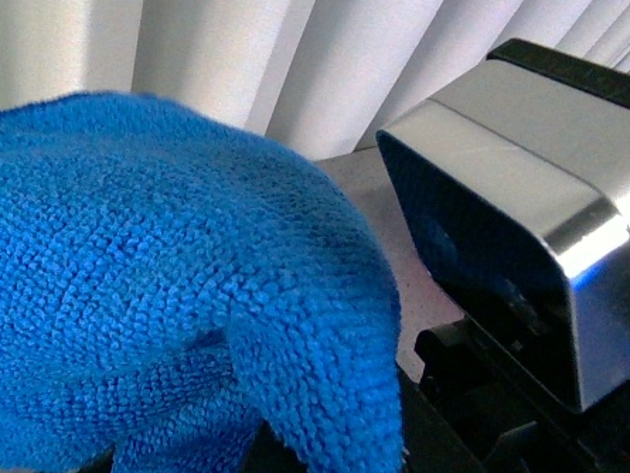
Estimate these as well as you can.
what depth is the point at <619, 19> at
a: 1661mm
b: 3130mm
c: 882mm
c
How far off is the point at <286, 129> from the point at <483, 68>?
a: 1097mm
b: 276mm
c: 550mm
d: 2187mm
c
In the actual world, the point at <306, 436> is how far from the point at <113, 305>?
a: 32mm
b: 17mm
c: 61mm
a
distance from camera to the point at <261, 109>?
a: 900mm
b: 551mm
b
